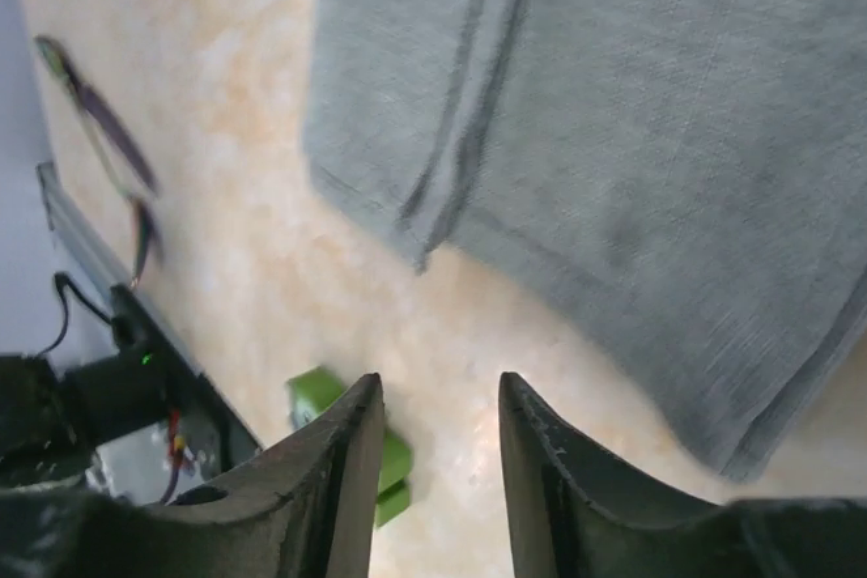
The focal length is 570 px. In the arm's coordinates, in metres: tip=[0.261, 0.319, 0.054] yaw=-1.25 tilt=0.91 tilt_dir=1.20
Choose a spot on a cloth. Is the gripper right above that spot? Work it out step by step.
Cloth: pixel (700, 152)
Where the gripper would land: (528, 344)
Error right in the picture ≈ 0.045 m
Error up in the picture ≈ 0.060 m
Picture right, in the arm's axes = (cos(yaw), sin(yaw)) = (cos(-1.25), sin(-1.25)) = (0.315, -0.949)
Picture up, in the arm's axes = (-sin(yaw), cos(yaw)) = (0.949, 0.315)
Move = error right × picture right + error up × picture up = 0.045 × (0.315, -0.949) + 0.060 × (0.949, 0.315) = (0.071, -0.024) m
Target = tip + move = (0.261, 0.319) + (0.071, -0.024) = (0.332, 0.295) m
Length of the move = √(0.071² + (-0.024)²) = 0.075 m
Lined up (within 0.02 m)? 0.075 ≥ 0.02, so no
